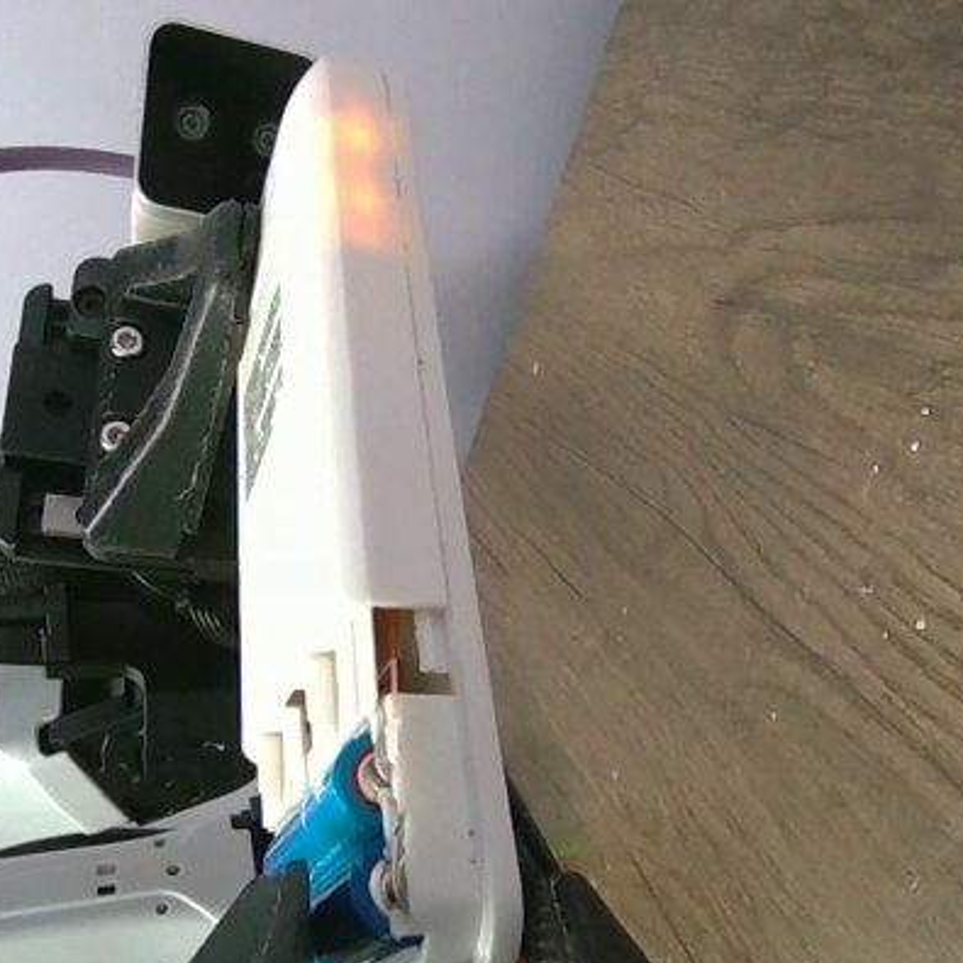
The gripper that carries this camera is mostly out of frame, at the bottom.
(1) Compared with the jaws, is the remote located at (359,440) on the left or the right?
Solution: With the gripper as reference, the remote located at (359,440) sits to the left.
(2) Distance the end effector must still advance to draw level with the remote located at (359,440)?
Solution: Counting only the direction the gripper points, the remote located at (359,440) is ahead of the jaw tips by 3.1 centimeters.
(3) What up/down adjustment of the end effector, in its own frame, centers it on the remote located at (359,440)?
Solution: The up/down move of the end effector in its own frame that lines it up with the remote located at (359,440) is 4.1 centimeters up.
